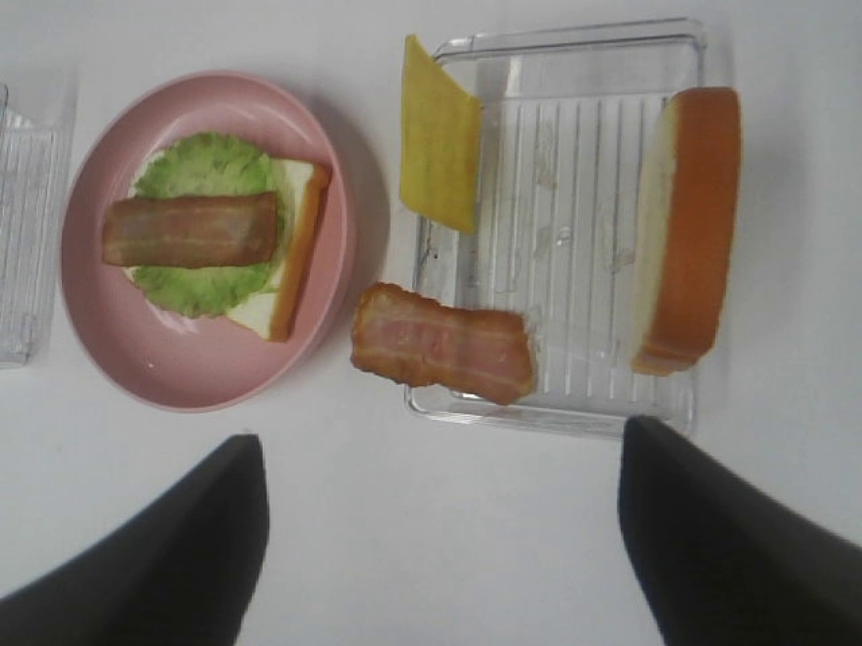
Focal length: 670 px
**Question:** How far must I push the gripper forward so the fingertips line up with the pink plate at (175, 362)?
**Answer:** 279 millimeters.

**Question:** my fingertips and the bread at (690, 174): how far apart?
**Answer:** 143 millimeters.

**Question:** Please say distance from gripper finger tip until the pinkish streaked meat slice at (411, 339).
**Answer:** 190 millimeters.

**Question:** Sideways move to line up with the pink plate, please.
**Answer:** Left by 152 millimeters.

